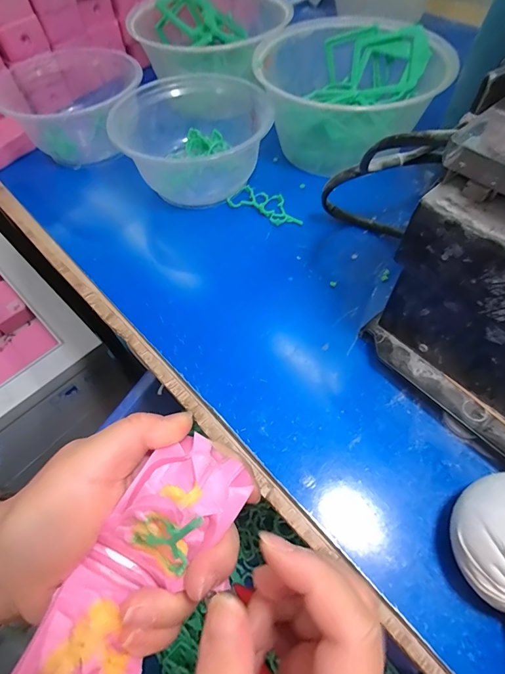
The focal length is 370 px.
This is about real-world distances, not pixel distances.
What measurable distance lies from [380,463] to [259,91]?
31.5 cm

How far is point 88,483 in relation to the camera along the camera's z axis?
0.506ft

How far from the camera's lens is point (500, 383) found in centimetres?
19.1

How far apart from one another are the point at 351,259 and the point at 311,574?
22.6 cm

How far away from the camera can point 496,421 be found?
203 millimetres

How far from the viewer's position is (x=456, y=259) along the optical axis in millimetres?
161

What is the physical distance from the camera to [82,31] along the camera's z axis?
412mm

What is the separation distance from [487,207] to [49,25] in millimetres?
467

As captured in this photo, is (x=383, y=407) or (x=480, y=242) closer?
(x=480, y=242)

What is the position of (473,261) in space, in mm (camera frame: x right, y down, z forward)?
(94, -32, 155)

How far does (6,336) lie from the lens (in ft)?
1.651

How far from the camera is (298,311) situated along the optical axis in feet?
0.873

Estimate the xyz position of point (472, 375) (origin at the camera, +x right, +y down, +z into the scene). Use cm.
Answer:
(12.2, 2.1, 20.2)

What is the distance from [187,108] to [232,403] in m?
0.292

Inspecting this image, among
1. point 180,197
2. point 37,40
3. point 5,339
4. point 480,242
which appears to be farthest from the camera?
point 5,339

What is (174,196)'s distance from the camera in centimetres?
32.9

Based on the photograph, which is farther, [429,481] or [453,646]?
[429,481]

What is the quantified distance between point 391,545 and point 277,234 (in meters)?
0.232

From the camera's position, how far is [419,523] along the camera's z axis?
0.191 meters

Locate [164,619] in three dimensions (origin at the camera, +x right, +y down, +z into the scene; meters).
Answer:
(-0.038, 0.121, 0.157)

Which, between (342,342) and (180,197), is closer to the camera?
(342,342)

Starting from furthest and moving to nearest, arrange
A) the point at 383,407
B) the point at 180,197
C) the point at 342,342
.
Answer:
1. the point at 180,197
2. the point at 342,342
3. the point at 383,407

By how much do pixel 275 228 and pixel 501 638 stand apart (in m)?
0.286
